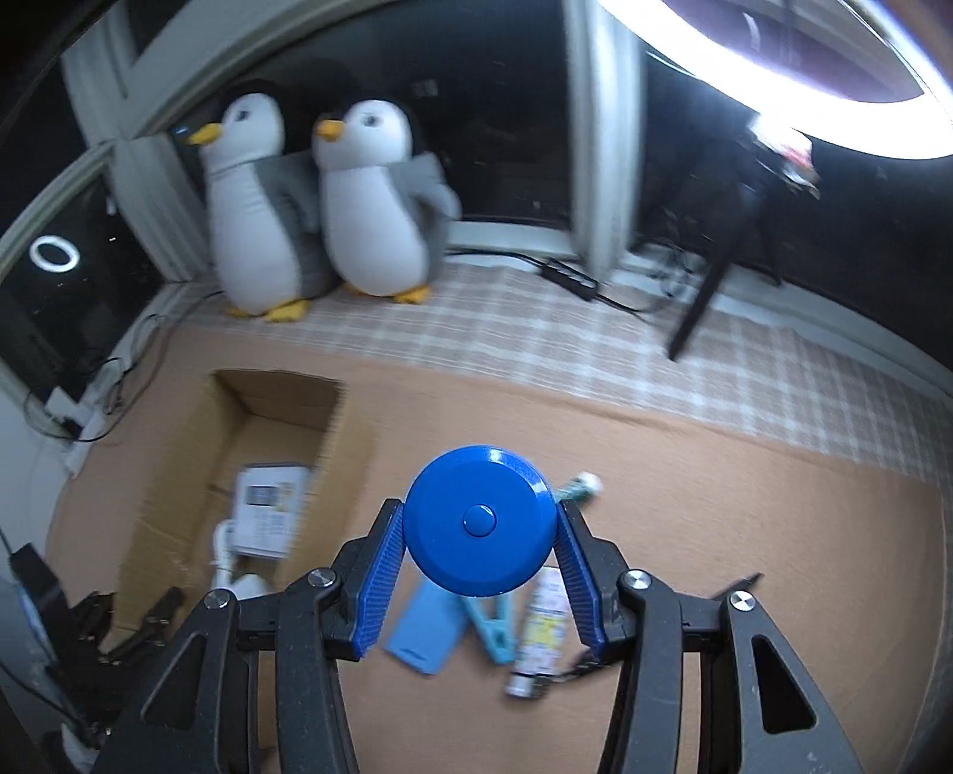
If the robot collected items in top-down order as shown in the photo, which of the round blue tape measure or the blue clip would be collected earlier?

the round blue tape measure

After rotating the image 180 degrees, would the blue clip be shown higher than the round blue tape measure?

yes

